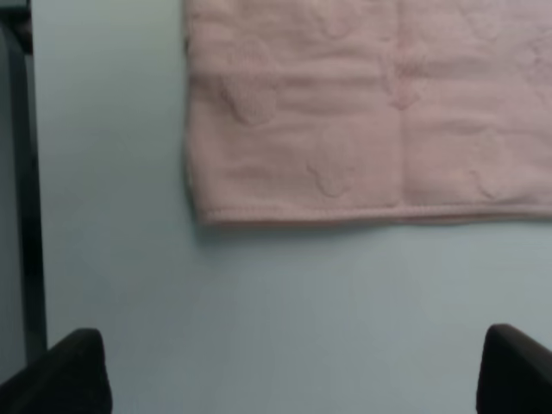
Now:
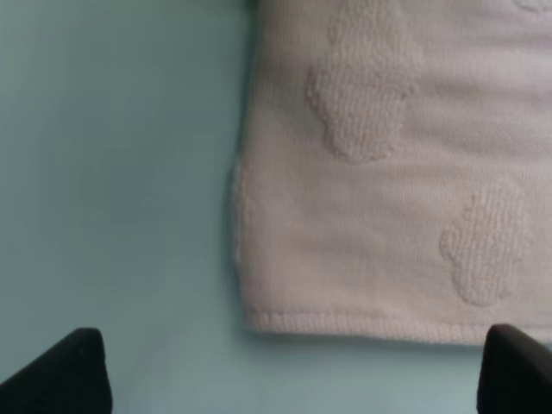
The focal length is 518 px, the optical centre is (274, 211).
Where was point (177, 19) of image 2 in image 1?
[143, 60]
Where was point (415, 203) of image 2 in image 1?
[289, 144]
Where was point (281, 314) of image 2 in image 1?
[219, 211]
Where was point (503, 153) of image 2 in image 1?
[333, 113]
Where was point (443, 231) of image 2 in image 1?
[306, 157]
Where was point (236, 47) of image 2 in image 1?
[178, 73]
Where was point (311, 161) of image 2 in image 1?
[228, 128]
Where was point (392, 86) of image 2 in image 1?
[267, 82]
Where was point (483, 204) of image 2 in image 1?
[326, 141]
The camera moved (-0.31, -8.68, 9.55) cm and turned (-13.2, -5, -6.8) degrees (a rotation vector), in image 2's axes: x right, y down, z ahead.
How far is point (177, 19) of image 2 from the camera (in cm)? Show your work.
Same point in image 1: (143, 60)
Lens distortion: small
Without the rotation = (143, 60) rotated by (13.2, 5, 6.8) degrees = (207, -91)
Parallax in y = -91 - 19 = -110 px
Pixels from centre = -91 - 211 = -302 px
Depth = (focal length * move down - pixels from centre * move ahead) / parallax = (518 * (-8.68) - (-302) * 9.55) / (-110) = (-4496.24 - (-2884.1)) / (-110) = -1612.14 / (-110) = 14.7 cm
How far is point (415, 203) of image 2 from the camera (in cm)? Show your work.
Same point in image 1: (289, 144)
Lens distortion: small
Without the rotation = (289, 144) rotated by (13.2, 5, 6.8) degrees = (353, 21)
Parallax in y = 21 - 203 = -182 px
Pixels from centre = 21 - 211 = -190 px
Depth = (focal length * move down - pixels from centre * move ahead) / parallax = (518 * (-8.68) - (-190) * 9.55) / (-182) = (-4496.24 - (-1814.5)) / (-182) = -2681.74 / (-182) = 14.7 cm
